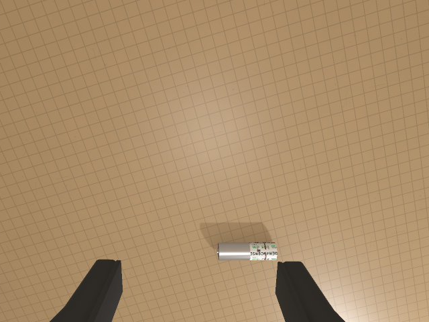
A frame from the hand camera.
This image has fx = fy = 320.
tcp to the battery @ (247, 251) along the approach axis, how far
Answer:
The forward distance from the fingertips along the approach axis to the battery @ (247, 251) is 219 mm.
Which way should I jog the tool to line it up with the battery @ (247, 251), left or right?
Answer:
The lateral correction needed for the battery @ (247, 251) is to the right.
